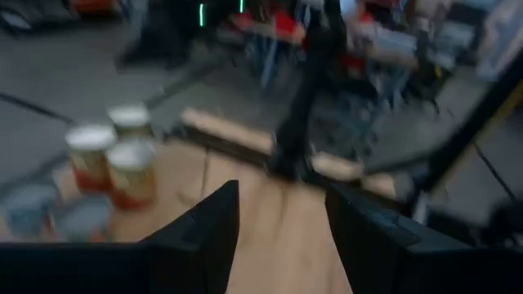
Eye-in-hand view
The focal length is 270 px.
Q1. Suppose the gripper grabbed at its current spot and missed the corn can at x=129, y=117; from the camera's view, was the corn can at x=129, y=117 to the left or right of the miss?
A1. Left

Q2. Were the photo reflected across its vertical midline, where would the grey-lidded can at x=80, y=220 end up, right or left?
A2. Right

